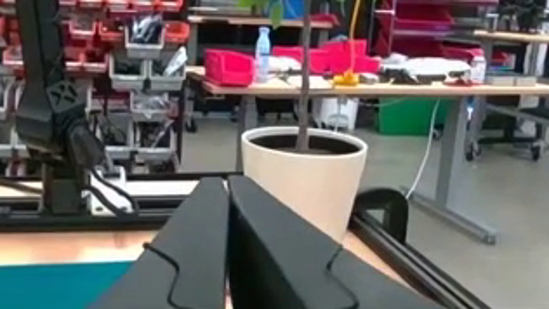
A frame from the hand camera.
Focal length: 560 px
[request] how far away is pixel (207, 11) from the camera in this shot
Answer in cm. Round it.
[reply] 343 centimeters
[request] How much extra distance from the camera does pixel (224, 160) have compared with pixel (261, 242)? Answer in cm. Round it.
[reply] 347 centimeters
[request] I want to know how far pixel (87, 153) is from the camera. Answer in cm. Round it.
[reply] 65 centimeters
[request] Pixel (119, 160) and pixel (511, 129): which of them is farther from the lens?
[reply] pixel (511, 129)
